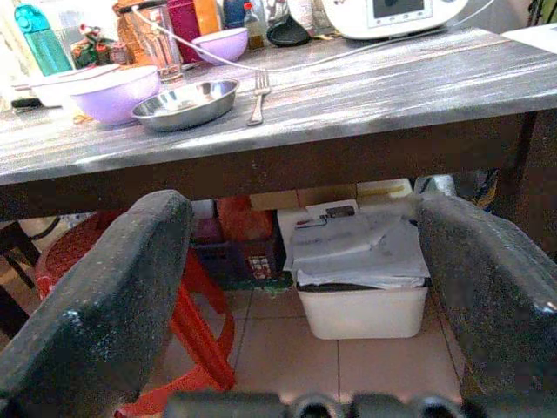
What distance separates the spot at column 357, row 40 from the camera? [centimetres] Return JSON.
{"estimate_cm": 76}
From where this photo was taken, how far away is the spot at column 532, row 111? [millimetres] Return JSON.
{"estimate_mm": 338}
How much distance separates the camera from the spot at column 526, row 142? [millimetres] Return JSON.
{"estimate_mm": 373}
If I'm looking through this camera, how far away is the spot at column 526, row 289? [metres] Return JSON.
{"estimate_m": 0.06}
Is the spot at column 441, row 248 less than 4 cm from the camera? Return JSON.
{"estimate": false}
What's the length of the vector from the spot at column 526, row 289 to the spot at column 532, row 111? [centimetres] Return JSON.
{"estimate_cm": 36}
